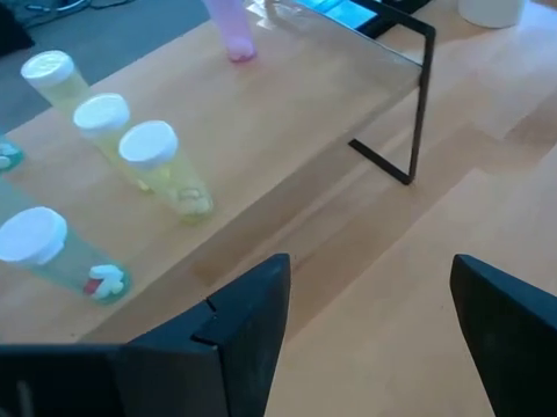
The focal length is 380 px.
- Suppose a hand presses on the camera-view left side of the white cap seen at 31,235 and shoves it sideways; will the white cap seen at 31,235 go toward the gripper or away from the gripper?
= toward the gripper
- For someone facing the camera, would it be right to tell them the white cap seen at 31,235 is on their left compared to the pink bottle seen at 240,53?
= no
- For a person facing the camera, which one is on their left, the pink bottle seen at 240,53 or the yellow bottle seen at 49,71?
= the pink bottle
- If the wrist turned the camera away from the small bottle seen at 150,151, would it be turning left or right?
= right
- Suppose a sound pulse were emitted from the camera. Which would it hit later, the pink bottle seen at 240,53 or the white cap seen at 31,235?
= the pink bottle
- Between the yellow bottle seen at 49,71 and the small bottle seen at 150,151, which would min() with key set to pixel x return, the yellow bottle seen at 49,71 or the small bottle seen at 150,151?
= the yellow bottle
